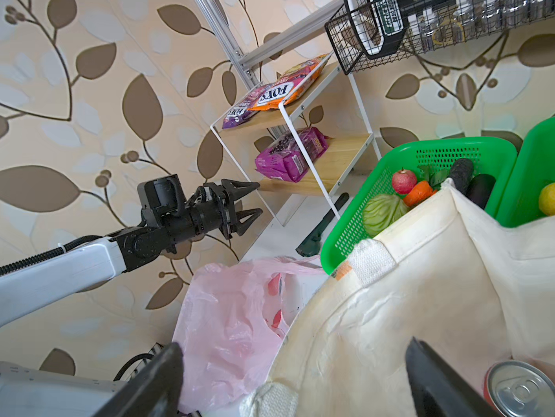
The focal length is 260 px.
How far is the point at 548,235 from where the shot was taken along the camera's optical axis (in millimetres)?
162

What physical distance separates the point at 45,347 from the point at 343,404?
0.726 metres

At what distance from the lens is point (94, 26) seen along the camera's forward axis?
0.650 m

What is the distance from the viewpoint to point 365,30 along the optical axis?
411 mm

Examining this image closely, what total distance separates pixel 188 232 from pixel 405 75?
557 millimetres

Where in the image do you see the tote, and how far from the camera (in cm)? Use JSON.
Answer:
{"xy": [440, 303], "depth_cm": 28.4}

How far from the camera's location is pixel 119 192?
2.336 feet

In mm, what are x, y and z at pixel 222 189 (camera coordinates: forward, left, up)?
(540, 108, 37)

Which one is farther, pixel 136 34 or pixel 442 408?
pixel 136 34

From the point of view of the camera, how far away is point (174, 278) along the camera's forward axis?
819 mm

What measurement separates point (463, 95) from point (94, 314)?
0.985 meters

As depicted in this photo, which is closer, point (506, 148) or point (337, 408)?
point (337, 408)

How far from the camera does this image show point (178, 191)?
0.502m

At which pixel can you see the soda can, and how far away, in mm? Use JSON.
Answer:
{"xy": [523, 394], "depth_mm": 232}

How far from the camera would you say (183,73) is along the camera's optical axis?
2.560ft

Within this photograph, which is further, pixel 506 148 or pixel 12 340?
pixel 12 340

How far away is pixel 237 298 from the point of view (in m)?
0.612

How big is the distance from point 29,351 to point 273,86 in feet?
2.531

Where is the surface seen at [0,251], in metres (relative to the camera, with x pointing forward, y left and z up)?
(0.596, 0.574, -0.083)
